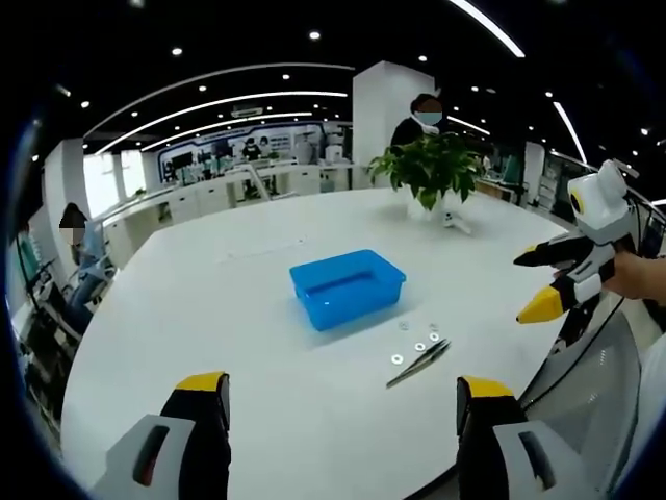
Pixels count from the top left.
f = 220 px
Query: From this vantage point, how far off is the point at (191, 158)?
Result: About 373.8 cm.
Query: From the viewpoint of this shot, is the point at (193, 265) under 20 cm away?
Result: No.
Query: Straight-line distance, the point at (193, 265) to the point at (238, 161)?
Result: About 517.5 cm.
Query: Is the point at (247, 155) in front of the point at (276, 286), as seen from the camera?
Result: No.
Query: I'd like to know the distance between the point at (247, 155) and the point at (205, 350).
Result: About 549.1 cm.
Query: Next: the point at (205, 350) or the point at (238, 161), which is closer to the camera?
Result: The point at (205, 350).
